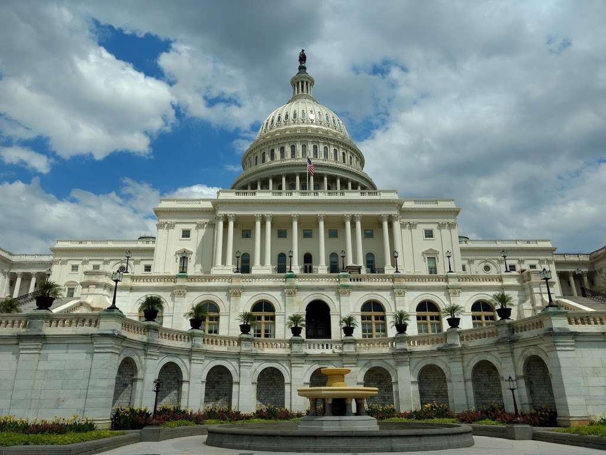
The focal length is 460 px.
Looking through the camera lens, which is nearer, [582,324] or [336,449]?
[336,449]

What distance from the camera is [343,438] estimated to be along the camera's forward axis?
18344 mm

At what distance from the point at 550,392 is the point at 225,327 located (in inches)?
1168

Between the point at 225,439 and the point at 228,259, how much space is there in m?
55.8

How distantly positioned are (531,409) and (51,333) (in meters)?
28.0

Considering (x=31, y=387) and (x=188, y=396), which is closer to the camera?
(x=31, y=387)

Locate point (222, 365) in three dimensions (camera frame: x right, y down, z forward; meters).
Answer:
(-5.99, 10.24, 33.78)

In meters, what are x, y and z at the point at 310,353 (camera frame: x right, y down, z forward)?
(0.63, 9.90, 35.88)

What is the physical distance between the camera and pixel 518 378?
92.5ft

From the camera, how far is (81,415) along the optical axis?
23.6 meters

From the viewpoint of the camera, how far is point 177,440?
23.2 m

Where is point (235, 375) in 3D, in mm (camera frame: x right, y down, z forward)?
(-5008, 10955, 33688)

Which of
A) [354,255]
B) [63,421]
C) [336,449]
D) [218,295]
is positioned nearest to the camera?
[336,449]

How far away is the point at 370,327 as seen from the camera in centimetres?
4691

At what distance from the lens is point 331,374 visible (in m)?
24.2

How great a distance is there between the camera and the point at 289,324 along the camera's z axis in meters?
44.0

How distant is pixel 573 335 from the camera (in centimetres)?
2520

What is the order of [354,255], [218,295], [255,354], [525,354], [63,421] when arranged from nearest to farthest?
[63,421]
[525,354]
[255,354]
[218,295]
[354,255]

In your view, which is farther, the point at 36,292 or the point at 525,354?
the point at 36,292

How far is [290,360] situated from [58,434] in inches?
718

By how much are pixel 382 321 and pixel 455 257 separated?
3605cm

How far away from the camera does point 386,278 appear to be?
4897 cm

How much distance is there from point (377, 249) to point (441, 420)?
50613mm
